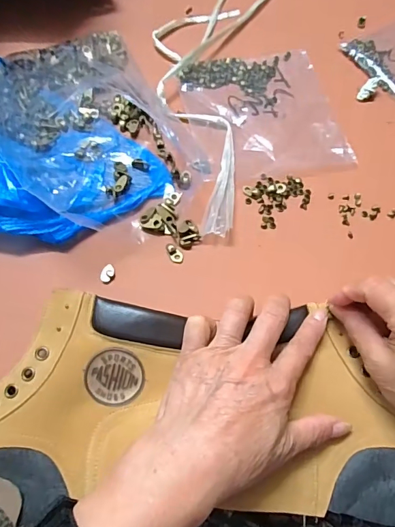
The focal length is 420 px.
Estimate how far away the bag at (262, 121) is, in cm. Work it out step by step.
Edge pixels: (180, 74), (355, 165)
Physical span ≈ 18.8 cm
Span in pixels = √((355 − 180)² + (165 − 74)²) = 197 px
Distance = focal length × physical span ÷ span in pixels = 420 × 18.8 ÷ 197 = 40.1 cm
